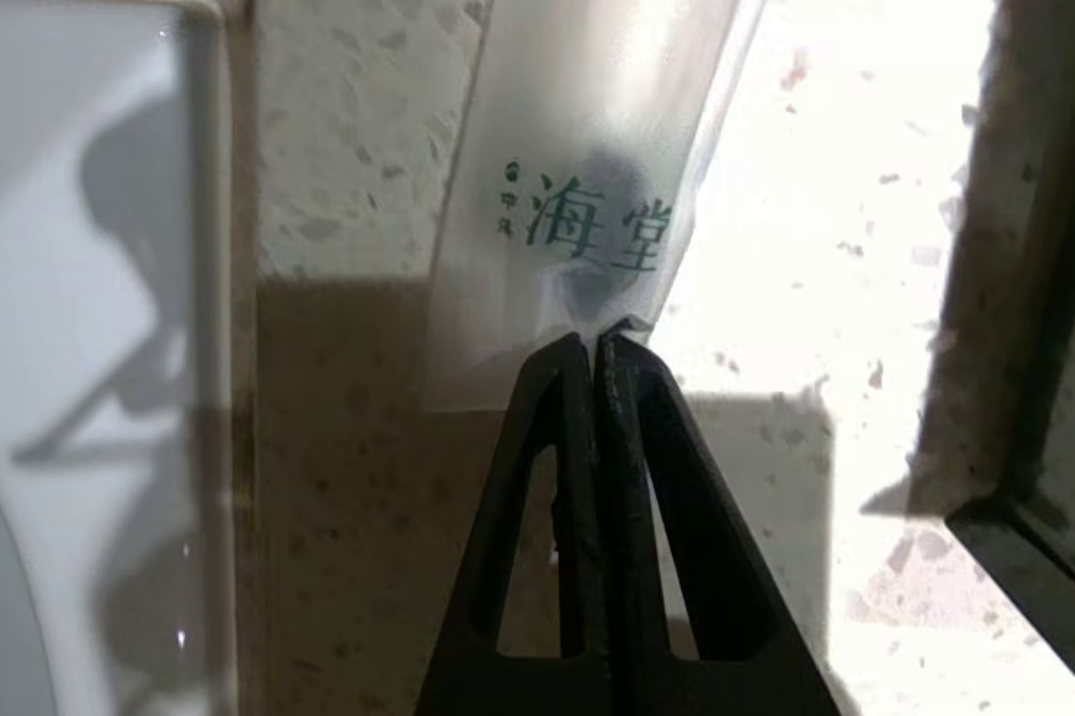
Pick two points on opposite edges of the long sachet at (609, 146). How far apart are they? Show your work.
Real span ≈ 3.3 cm
Opposite edges: (465, 112), (705, 169)
Span in the image = √((705 − 465)² + (169 − 112)²) = 247 px
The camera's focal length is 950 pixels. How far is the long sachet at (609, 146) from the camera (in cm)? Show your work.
Distance from the camera = focal length × real span ÷ span in the image = 950 × 3.3 ÷ 247 = 12.7 cm
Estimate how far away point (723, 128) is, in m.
0.13
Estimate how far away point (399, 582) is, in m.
0.14
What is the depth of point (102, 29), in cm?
42.0
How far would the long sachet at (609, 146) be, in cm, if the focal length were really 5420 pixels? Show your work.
Distance from the camera = focal length × real span ÷ span in the image = 5420 × 3.3 ÷ 247 = 72.4 cm
